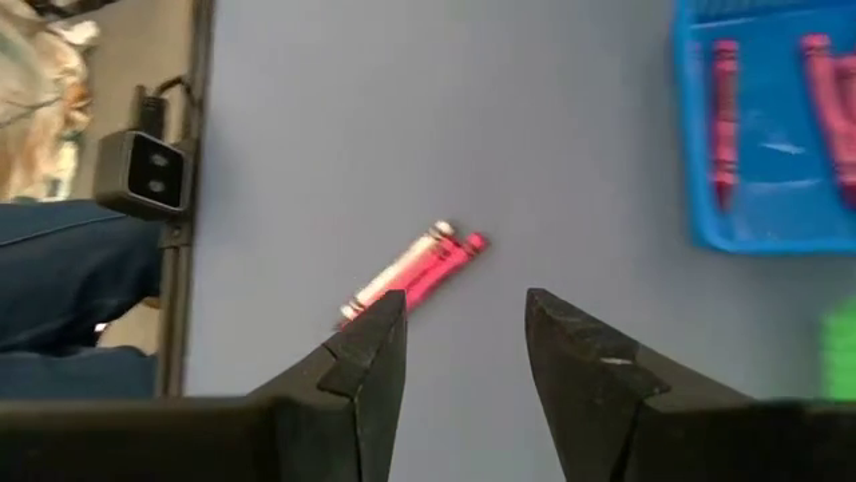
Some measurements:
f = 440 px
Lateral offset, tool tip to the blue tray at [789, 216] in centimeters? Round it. right: 16 cm
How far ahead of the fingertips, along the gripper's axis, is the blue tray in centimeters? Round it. around 10 cm
